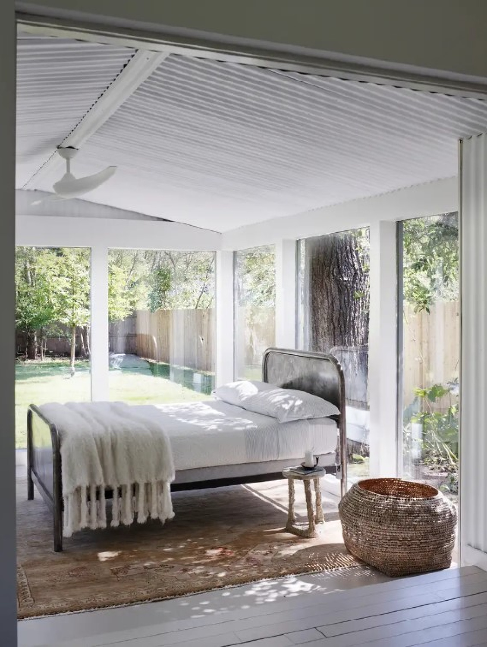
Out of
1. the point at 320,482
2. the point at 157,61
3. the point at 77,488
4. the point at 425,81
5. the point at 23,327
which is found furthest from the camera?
the point at 23,327

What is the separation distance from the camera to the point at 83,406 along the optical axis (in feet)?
18.2

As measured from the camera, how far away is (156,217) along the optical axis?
821 cm

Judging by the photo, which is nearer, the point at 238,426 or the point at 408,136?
the point at 408,136

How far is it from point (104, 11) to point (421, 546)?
3.05 metres

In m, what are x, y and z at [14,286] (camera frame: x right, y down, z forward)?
(-0.72, -0.12, 2.26)

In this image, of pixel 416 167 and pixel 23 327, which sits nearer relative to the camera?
pixel 416 167

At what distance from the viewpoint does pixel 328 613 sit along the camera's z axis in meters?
3.04

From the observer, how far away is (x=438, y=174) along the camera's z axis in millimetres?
4730

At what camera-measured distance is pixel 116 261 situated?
8.04 meters

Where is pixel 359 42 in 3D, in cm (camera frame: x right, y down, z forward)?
(43, -104, 266)

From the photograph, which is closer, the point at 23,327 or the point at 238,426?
the point at 238,426

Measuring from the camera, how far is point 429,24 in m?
2.80

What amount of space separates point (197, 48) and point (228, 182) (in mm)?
3411

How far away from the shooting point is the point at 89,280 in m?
7.87

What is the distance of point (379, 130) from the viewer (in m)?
4.02

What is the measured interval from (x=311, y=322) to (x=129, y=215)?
2.66 meters

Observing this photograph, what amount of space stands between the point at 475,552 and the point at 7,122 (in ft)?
9.74

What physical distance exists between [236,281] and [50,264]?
2127mm

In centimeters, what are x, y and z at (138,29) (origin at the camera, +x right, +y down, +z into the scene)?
(-35, -98, 240)

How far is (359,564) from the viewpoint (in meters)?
4.12

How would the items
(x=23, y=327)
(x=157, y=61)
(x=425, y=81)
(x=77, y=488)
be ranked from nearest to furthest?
1. (x=425, y=81)
2. (x=157, y=61)
3. (x=77, y=488)
4. (x=23, y=327)

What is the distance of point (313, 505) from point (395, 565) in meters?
1.43
